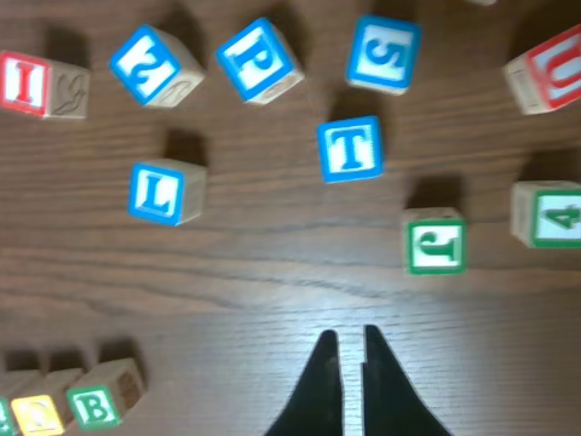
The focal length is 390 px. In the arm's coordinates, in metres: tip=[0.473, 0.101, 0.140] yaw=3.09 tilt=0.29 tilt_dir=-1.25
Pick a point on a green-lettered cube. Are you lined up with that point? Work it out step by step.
Green-lettered cube: pixel (552, 205)
Spot straight below the gripper: (367, 236)
Gap right in the picture ≈ 0.093 m
Gap up in the picture ≈ 0.025 m
Picture right, in the arm's axes = (cos(yaw), sin(yaw)) = (cos(3.09), sin(3.09)) = (-0.999, 0.052)
Picture up, in the arm's axes = (-sin(yaw), cos(yaw)) = (-0.052, -0.999)
Move = gap right * picture right + gap up * picture up = 0.093 * (-0.999, 0.052) + 0.025 * (-0.052, -0.999) = (-0.094, -0.020) m
Target = tip + move = (0.473, 0.101) + (-0.094, -0.020) = (0.379, 0.081) m
Distance to move = sqrt((-0.094)^2 + (-0.020)^2) = 0.096 m
Lined up (within 0.02 m)? 0.096 >= 0.02, so no
